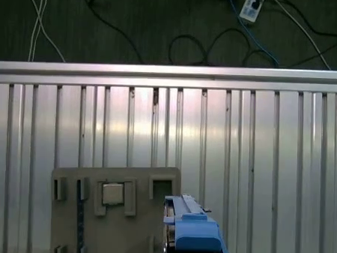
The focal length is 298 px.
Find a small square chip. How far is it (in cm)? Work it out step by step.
Position in the image: (111, 194)
Edges: (113, 183), (113, 205)
Size in the image = 205 - 183 = 22 px
Actual size ≈ 3.4 cm
Distance = focal length · actual size / size in the image = 298 · 3.4 / 22 = 46.1 cm
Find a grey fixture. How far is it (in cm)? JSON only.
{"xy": [115, 233], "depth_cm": 47.6}
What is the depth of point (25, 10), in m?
1.353
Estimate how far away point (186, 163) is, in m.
0.488
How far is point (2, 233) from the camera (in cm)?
48.4
